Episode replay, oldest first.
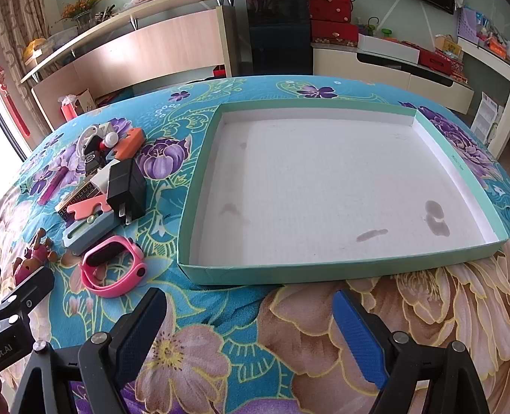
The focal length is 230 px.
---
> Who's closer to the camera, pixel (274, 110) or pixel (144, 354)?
Looking at pixel (274, 110) and pixel (144, 354), what sits nearer the lens is pixel (144, 354).
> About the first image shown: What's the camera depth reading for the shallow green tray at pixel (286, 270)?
The camera is separated from the shallow green tray at pixel (286, 270) by 13.2 cm.
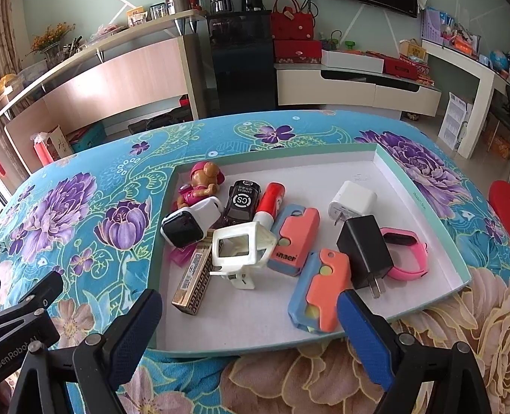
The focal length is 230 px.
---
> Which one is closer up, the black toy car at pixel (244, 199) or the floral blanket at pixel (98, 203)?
Looking at the black toy car at pixel (244, 199) and the floral blanket at pixel (98, 203), the camera sits closer to the black toy car.
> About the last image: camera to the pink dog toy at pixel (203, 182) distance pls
The camera is separated from the pink dog toy at pixel (203, 182) by 25.5 cm.
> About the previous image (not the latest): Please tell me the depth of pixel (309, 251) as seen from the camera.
The camera sees pixel (309, 251) at a depth of 16.3 cm.
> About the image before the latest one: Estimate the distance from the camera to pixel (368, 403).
Measured from the camera, pixel (368, 403) is 8.7 cm away.
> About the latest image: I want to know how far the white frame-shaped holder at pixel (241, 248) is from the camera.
The estimated depth of the white frame-shaped holder at pixel (241, 248) from the camera is 19.4 cm.
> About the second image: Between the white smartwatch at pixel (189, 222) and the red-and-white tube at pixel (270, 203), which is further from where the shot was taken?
Comparing the white smartwatch at pixel (189, 222) and the red-and-white tube at pixel (270, 203), the more distant object is the red-and-white tube.
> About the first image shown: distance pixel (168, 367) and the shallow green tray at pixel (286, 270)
The distance separating pixel (168, 367) and the shallow green tray at pixel (286, 270) is roughly 10.1 cm.
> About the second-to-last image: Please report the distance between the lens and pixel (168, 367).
The camera sees pixel (168, 367) at a depth of 11.4 cm.
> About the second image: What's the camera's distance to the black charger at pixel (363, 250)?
The photo places the black charger at pixel (363, 250) at a depth of 16.4 cm.
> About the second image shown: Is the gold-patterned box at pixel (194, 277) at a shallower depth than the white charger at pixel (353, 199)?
Yep.
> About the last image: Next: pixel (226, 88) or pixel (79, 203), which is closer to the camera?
Of pixel (226, 88) and pixel (79, 203), the lower depth value goes to pixel (79, 203).
